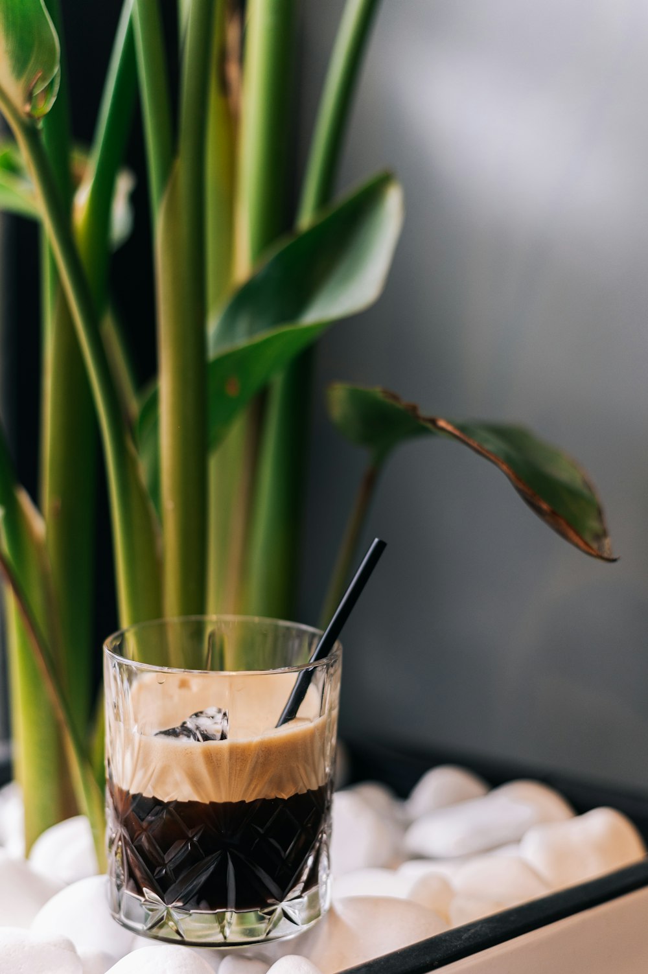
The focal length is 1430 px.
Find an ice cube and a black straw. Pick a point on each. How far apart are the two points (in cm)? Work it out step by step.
Ice cube: at (201, 726), depth ≈ 46.3 cm
Black straw: at (334, 627), depth ≈ 47.5 cm
Gap across the image ≈ 5.3 cm
Depth gap = 47.5 − 46.3 = 1.2 cm
Straight-line distance = √(gap across the image² + depth gap²) = √(5.3² + 1.2²) = 5.4 cm
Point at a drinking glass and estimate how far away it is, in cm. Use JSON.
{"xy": [218, 779], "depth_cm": 45.0}
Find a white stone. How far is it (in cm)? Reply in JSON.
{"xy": [485, 820], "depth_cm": 58.8}
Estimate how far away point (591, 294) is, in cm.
65.5
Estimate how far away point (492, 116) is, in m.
0.700
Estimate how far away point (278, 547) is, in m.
0.625
